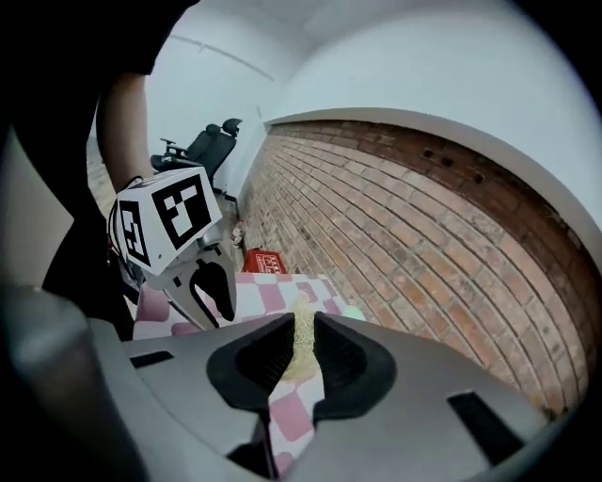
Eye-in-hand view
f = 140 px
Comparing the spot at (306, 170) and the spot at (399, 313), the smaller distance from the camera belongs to the spot at (399, 313).
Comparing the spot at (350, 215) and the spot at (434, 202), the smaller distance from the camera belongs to the spot at (434, 202).
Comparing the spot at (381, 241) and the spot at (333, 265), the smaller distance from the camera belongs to the spot at (381, 241).
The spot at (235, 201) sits 248.9 centimeters from the camera.
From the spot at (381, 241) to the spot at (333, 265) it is 22.8 centimeters.
